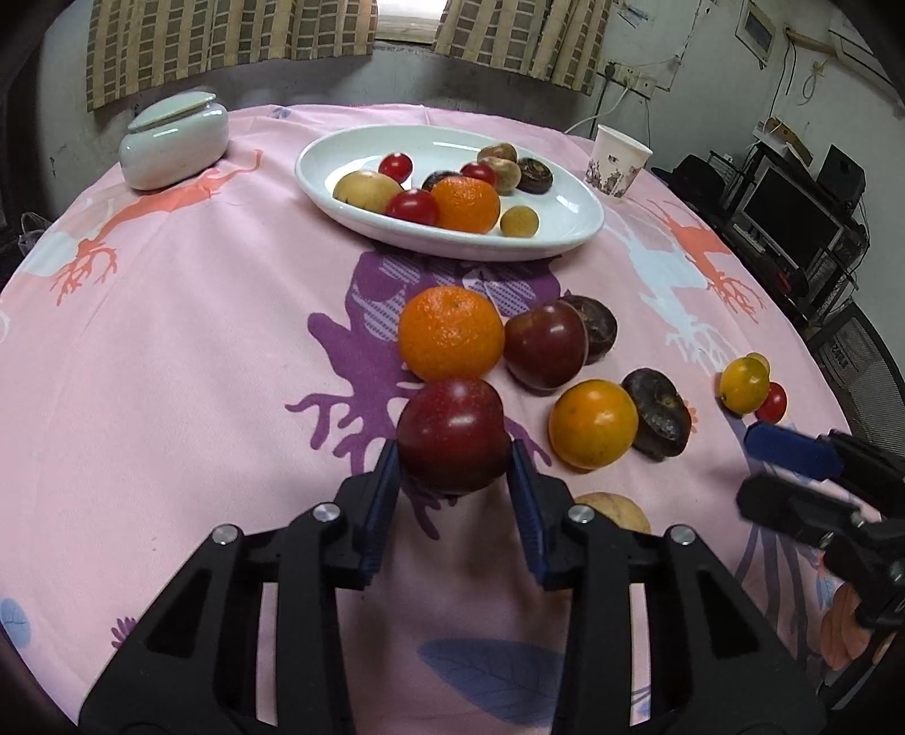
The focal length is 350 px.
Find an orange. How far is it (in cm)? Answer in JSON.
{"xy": [451, 328], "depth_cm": 13.3}
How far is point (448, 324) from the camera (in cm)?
13.3
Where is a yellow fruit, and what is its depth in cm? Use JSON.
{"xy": [746, 379], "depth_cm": 16.8}
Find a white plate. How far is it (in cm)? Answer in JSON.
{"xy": [570, 212], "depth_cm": 28.2}
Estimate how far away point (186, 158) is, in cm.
22.7
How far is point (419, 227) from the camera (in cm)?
17.1
